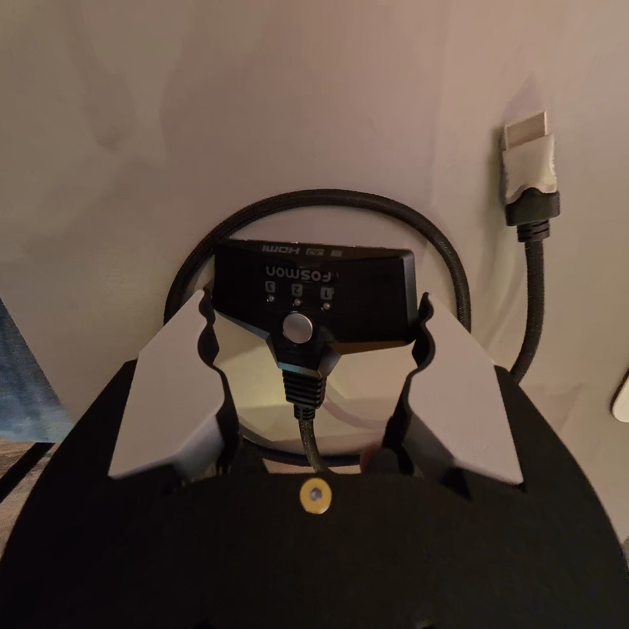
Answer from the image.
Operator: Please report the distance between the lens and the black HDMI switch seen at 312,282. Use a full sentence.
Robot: From the viewpoint of this photo, the black HDMI switch seen at 312,282 is 4.6 inches away.
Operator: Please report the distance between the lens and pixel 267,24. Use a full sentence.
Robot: From the viewpoint of this photo, pixel 267,24 is 4.1 inches away.
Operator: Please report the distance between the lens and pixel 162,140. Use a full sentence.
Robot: From the viewpoint of this photo, pixel 162,140 is 4.6 inches away.
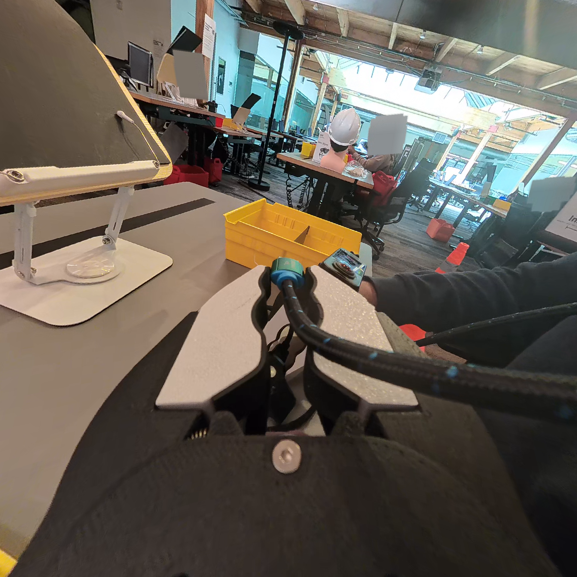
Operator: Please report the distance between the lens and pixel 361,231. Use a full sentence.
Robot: From the viewpoint of this photo, pixel 361,231 is 121.7 inches away.
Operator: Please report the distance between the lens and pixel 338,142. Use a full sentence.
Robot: From the viewpoint of this photo, pixel 338,142 is 65.2 inches away.
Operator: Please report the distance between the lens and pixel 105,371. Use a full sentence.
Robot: From the viewpoint of this photo, pixel 105,371 is 11.1 inches away.
